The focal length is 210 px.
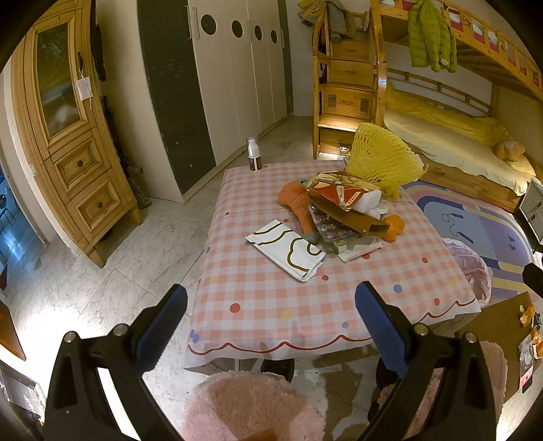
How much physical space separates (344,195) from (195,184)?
3.785ft

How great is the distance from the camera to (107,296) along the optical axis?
2.417 ft

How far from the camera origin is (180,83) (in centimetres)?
85.3

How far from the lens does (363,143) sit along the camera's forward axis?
38.5 cm

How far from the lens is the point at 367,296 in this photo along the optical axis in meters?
0.093

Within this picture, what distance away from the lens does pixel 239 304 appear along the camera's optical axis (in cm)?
26.9

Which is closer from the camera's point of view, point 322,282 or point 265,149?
point 322,282

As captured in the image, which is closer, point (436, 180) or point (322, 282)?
point (322, 282)

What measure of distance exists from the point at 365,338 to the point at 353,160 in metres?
0.356

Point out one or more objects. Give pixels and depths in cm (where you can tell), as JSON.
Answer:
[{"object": "wooden cabinet", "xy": [68, 135]}, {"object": "pink checked cloth", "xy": [271, 291], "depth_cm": 28.1}, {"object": "small bottle", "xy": [254, 158], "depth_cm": 51.1}]

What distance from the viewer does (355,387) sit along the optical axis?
18.03 inches

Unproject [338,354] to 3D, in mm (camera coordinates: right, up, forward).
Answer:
(212, -393, 549)

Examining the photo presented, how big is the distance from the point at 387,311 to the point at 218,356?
240 mm

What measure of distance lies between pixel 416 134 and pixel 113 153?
5.827 ft

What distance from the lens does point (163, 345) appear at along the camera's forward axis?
7.4cm

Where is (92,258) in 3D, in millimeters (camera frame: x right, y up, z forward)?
(-925, -149, 782)

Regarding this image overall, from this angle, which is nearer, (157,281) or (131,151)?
(157,281)

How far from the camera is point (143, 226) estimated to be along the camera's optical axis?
1089mm
